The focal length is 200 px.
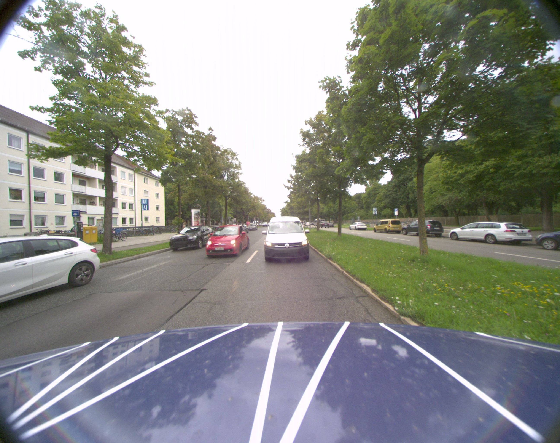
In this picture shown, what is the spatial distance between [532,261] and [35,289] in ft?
50.9

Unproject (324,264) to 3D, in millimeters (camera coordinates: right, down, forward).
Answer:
(1649, 1534, 7432)

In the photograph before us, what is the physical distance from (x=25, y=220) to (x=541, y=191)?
53.3m

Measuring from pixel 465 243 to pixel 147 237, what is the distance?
94.6ft

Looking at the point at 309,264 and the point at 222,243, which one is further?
the point at 222,243

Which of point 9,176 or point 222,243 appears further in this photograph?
point 9,176

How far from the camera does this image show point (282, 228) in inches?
398

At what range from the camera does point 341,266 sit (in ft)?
20.4

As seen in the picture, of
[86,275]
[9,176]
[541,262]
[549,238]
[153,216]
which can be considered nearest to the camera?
[86,275]

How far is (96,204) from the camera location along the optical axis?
104 ft

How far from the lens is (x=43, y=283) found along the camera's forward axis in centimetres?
454

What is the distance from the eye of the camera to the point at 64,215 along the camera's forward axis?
26.7 metres

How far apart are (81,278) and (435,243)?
18.3 m

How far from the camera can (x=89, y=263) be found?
224 inches

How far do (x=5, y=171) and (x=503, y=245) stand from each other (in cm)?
4510

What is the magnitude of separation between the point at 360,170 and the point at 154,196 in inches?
2037

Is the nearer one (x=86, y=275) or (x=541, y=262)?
(x=86, y=275)

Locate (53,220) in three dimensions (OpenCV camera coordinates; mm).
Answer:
(-29387, -369, 25346)

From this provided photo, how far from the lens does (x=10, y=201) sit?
21266 millimetres

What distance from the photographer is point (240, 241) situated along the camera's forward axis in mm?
9726

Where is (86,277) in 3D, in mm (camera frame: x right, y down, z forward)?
(-5506, 1532, 5580)

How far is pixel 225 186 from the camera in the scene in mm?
22928

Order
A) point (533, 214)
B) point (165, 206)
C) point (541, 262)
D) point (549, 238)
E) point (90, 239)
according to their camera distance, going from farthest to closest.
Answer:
point (165, 206), point (533, 214), point (90, 239), point (549, 238), point (541, 262)
